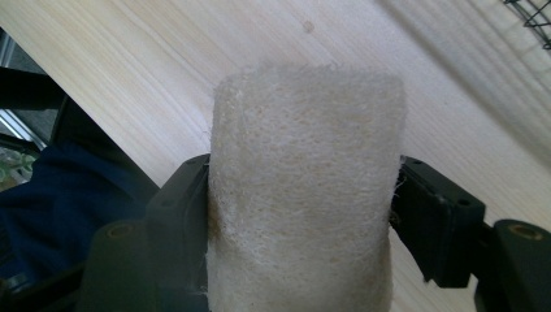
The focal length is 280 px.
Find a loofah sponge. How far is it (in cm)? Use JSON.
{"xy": [308, 120], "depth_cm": 6.7}
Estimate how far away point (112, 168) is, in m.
0.297
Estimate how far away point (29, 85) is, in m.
0.393
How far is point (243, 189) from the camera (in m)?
0.073
